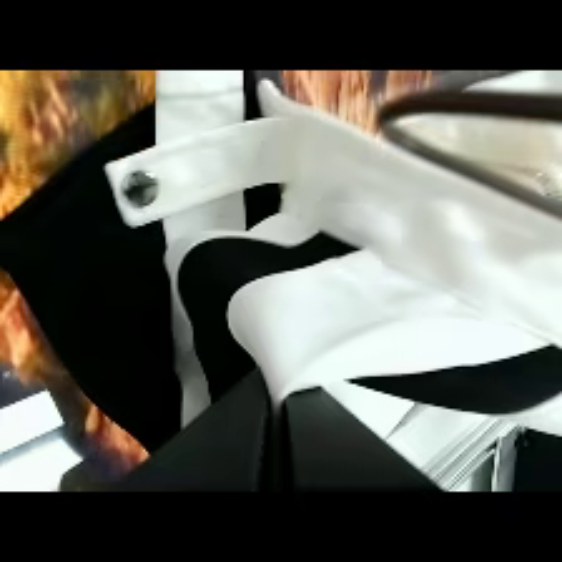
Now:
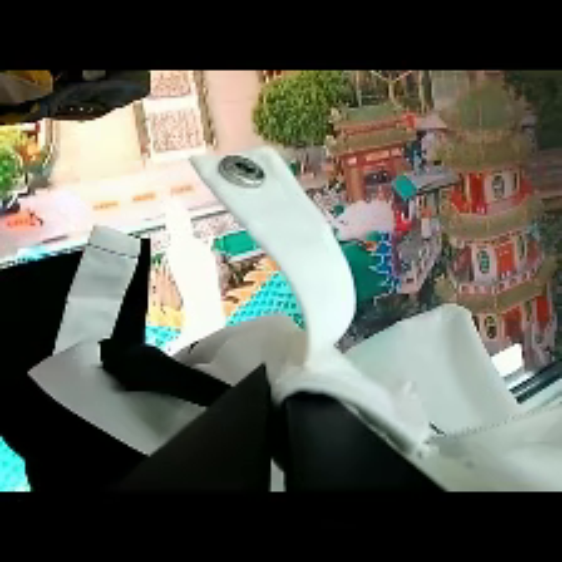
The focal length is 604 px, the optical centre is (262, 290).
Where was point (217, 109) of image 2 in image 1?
out of view
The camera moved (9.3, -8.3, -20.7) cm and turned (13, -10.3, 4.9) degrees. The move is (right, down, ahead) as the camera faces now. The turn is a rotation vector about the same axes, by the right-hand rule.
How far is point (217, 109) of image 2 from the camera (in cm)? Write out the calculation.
In image 1: out of view, so can't triangulate
Depth ≈ 47.4 cm
